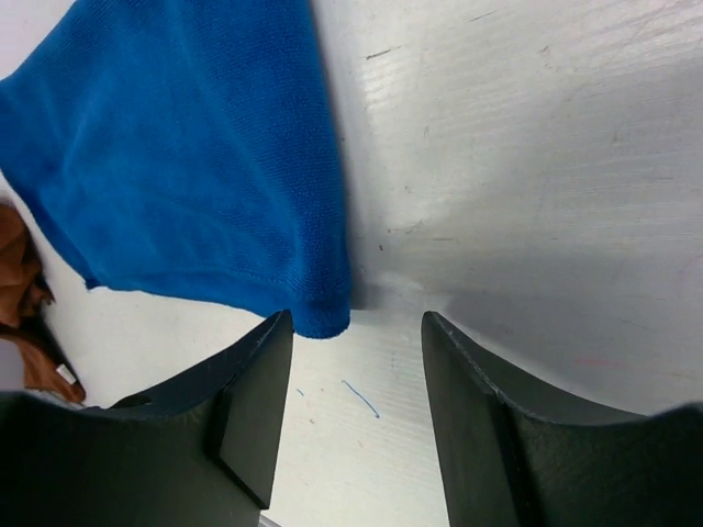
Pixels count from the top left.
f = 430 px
I want to know how far the spot at pixel (x=222, y=406) is from the camera. (in centimetres) Reply in plain English.
Answer: I'd say 7.6 cm.
From the camera, how far is the spot at pixel (x=419, y=115) in centimetres? Reply in plain English.
Answer: The camera is 13.7 cm from the spot at pixel (x=419, y=115).
distance camera the spot at pixel (x=504, y=503)
(in centimetres) Reply in plain English.
Answer: Roughly 6.9 cm from the viewpoint.
